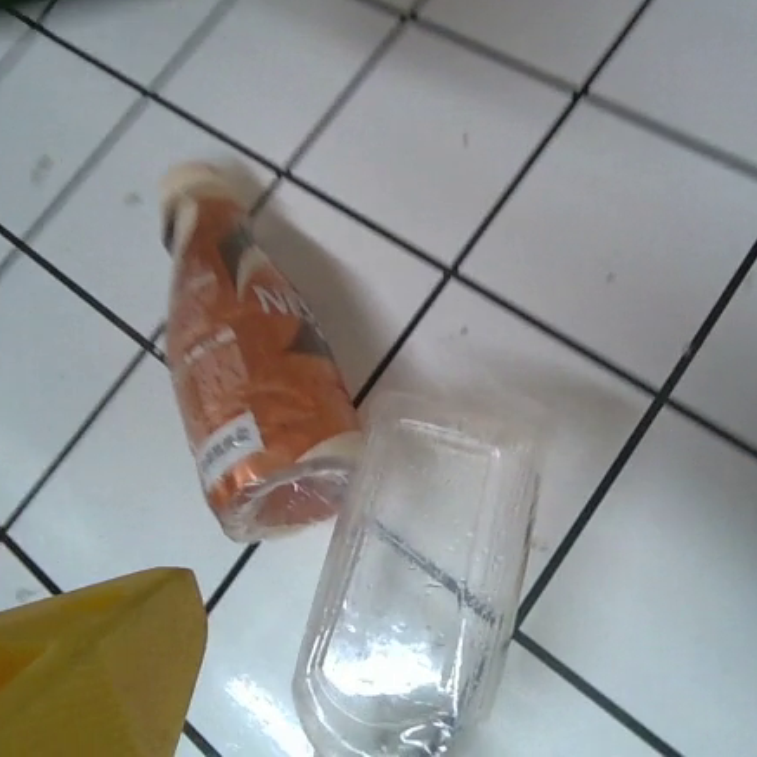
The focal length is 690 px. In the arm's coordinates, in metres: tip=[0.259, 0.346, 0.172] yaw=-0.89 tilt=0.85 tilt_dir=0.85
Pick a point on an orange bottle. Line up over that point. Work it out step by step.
Orange bottle: pixel (248, 376)
Spot straight below the gripper: (573, 609)
Offset right in the picture ≈ -0.097 m
Offset up in the picture ≈ 0.072 m
Picture right, in the arm's axes = (cos(yaw), sin(yaw)) = (cos(-0.89), sin(-0.89)) = (0.629, -0.777)
Picture up, in the arm's axes = (-sin(yaw), cos(yaw)) = (0.777, 0.629)
Move = offset right × picture right + offset up × picture up = -0.097 × (0.629, -0.777) + 0.072 × (0.777, 0.629) = (-0.005, 0.121) m
New position = tip + move = (0.259, 0.346) + (-0.005, 0.121) = (0.254, 0.467) m
Length of the move = √((-0.005)² + 0.121²) = 0.121 m
Lined up to begin with (within 0.02 m)? 0.121 ≥ 0.02, so no
